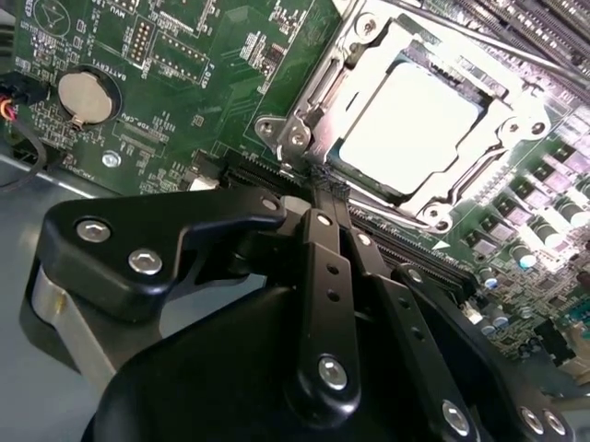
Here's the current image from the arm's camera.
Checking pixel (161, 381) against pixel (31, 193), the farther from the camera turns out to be pixel (31, 193).
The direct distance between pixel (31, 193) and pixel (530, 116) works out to 20.1 cm.
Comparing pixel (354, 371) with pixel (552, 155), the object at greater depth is pixel (552, 155).
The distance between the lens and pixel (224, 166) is 14.3 cm.
